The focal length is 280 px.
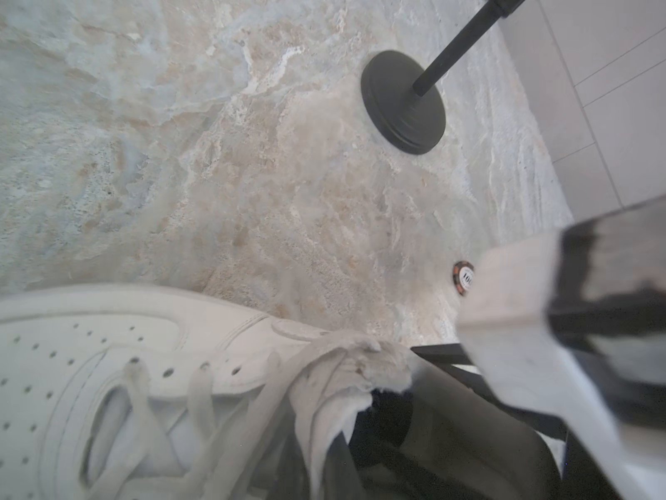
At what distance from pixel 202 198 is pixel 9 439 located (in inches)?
5.60

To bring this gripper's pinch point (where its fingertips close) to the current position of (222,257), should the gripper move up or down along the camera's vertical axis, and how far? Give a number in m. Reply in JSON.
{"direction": "up", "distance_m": 0.050}

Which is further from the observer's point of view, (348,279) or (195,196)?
(348,279)

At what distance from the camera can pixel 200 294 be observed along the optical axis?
0.17 meters

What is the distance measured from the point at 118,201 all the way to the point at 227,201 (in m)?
0.06

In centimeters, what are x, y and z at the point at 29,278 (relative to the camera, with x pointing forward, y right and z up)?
(13.1, -15.5, -1.3)

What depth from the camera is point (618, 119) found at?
482mm

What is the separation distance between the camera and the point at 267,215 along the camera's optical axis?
0.21 meters

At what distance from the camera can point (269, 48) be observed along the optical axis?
0.25 m

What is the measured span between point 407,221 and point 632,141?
0.45 metres

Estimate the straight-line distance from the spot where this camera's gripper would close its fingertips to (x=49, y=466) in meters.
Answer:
0.12

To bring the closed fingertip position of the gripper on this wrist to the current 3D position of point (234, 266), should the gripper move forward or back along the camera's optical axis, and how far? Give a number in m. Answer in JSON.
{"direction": "forward", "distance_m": 0.093}

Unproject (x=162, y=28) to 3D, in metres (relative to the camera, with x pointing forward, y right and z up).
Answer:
(0.202, -0.124, 0.150)

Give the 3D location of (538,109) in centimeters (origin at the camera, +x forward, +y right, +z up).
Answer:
(55.2, 37.3, 23.9)

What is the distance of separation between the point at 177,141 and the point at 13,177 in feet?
0.28

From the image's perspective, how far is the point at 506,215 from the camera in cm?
38.6

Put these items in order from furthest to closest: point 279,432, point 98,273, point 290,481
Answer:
point 98,273, point 279,432, point 290,481

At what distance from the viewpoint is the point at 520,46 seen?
562 mm

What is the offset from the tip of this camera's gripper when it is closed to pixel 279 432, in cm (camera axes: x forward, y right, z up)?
(-0.4, -1.1, -0.1)

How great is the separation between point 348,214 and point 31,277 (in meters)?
0.21

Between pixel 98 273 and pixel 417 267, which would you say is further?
pixel 417 267

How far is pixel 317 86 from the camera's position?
0.879 feet

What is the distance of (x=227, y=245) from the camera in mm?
186

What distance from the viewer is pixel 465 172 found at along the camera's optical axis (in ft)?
1.18

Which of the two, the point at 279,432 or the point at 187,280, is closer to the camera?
the point at 279,432

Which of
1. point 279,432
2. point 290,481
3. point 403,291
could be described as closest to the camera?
point 290,481

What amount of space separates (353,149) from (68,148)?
0.21 meters
